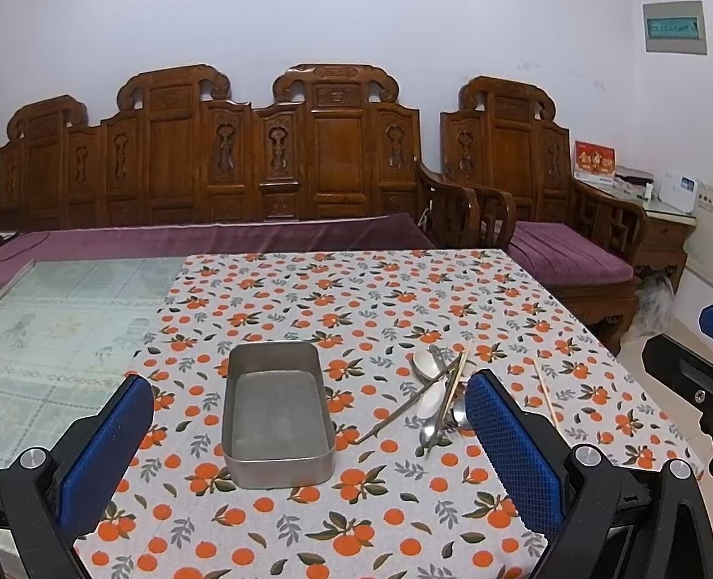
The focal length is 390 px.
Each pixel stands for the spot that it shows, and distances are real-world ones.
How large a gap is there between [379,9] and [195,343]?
1521 mm

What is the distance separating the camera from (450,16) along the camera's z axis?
136.6 cm

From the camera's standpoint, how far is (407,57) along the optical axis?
56.55 inches

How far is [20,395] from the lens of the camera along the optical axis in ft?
1.39

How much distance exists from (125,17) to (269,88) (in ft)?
2.58

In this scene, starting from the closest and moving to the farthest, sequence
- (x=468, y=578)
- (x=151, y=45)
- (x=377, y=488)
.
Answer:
(x=468, y=578) → (x=377, y=488) → (x=151, y=45)

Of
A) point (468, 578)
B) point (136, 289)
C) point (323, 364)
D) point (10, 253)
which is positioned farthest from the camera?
point (10, 253)

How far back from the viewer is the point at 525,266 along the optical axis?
3.830 ft

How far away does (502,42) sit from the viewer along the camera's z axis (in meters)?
1.44

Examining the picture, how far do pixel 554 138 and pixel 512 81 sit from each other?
1.125ft

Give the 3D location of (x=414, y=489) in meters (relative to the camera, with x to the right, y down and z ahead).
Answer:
(0.070, 0.225, 0.391)

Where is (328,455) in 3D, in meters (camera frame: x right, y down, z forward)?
(-0.026, 0.173, 0.374)

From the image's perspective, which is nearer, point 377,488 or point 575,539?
point 575,539

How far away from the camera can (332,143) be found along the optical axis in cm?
150.2

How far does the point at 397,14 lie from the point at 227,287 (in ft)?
4.53

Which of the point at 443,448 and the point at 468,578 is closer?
the point at 468,578

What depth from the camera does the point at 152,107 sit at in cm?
134.2

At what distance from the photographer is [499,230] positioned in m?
1.13

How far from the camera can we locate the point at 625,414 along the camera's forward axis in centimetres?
47.4

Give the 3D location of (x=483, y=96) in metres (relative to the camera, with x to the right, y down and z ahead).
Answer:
(0.601, -0.854, 1.525)

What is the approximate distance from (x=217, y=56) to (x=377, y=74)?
68.7 centimetres

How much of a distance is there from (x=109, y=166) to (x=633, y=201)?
228.3cm

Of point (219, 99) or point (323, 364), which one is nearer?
point (323, 364)
